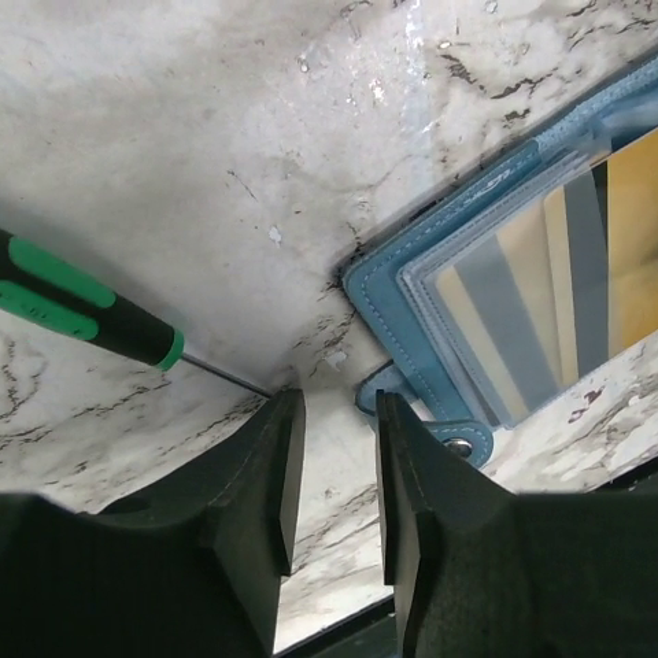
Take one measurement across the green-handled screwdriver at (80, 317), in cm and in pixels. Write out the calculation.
Physical span ≈ 1.2 cm
Edge pixels: (70, 337), (99, 282)
Apparent span = √((99 − 70)² + (337 − 282)²) = 62 px
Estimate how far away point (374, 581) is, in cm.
25.6
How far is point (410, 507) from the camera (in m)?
0.073
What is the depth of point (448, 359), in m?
0.158
